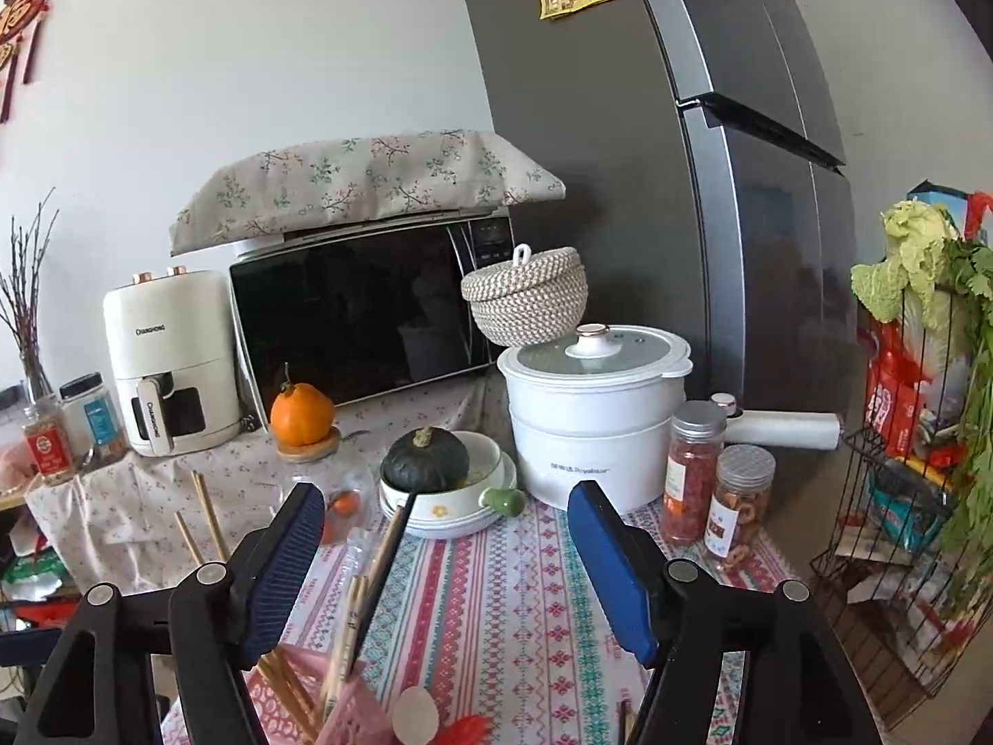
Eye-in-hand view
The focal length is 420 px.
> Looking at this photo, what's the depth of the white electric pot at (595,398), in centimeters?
Depth: 39.7 centimeters.
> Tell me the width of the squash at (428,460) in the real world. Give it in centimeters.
10.0 centimeters wide.
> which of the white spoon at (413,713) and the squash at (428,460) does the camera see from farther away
The squash is deeper.
